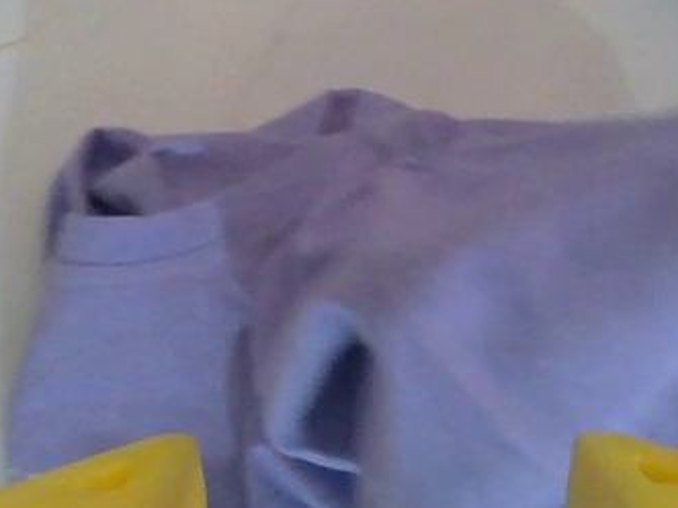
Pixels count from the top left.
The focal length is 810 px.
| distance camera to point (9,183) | 34.5 centimetres |
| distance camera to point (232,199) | 30.3 centimetres |
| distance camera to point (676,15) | 54.3 centimetres |
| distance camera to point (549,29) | 49.5 centimetres |
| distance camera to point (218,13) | 41.7 centimetres |
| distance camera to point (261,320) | 29.2 centimetres |
